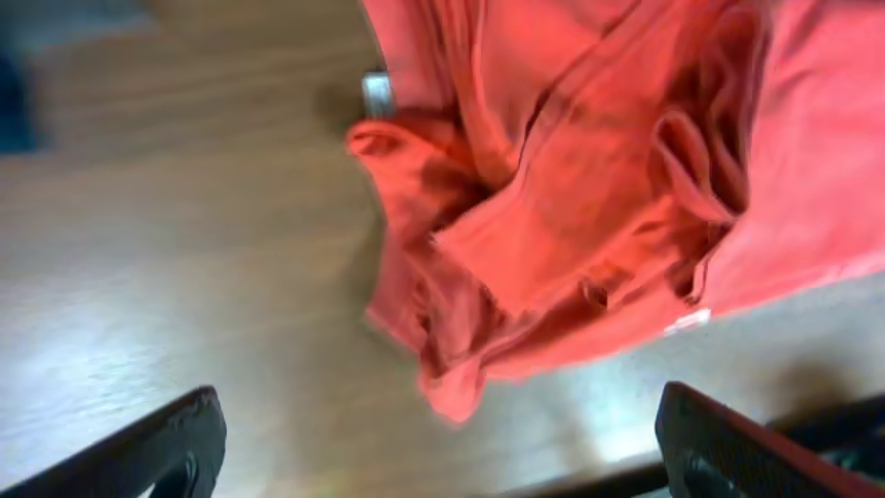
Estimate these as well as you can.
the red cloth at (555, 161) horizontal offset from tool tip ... 5.4 centimeters to the right
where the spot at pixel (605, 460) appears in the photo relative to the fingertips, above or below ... below
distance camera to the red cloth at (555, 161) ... 21.4 centimeters
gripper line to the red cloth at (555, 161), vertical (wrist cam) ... 1.6 centimeters up
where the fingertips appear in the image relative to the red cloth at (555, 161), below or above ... below
